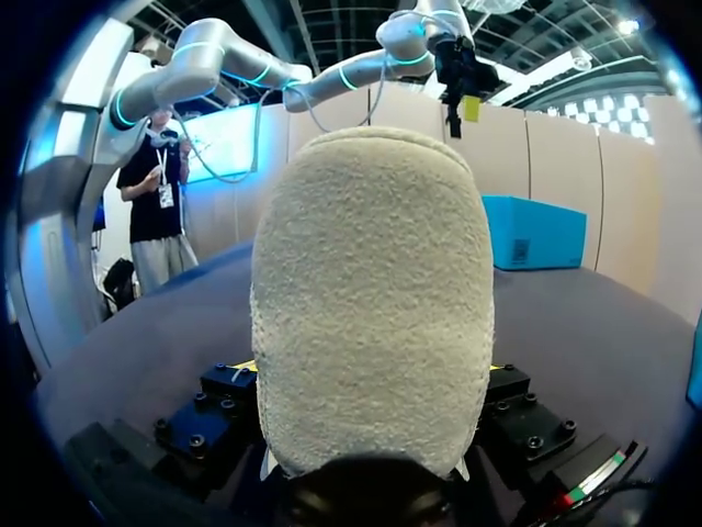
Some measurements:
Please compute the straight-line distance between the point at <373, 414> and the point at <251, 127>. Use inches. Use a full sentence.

Measured point to point, the point at <373, 414> and the point at <251, 127> are 86.3 in apart.

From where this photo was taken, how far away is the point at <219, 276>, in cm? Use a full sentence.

Along the camera's viewing axis, the point at <219, 276> is 35.5 cm out.

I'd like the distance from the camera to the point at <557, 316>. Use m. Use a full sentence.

The point at <557, 316> appears at a camera distance of 0.207 m.

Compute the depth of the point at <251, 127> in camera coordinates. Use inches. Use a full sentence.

The point at <251, 127> appears at a camera distance of 60.5 in.

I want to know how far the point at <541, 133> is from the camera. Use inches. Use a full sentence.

The point at <541, 133> is at a depth of 52.9 in.

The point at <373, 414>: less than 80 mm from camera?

Yes.

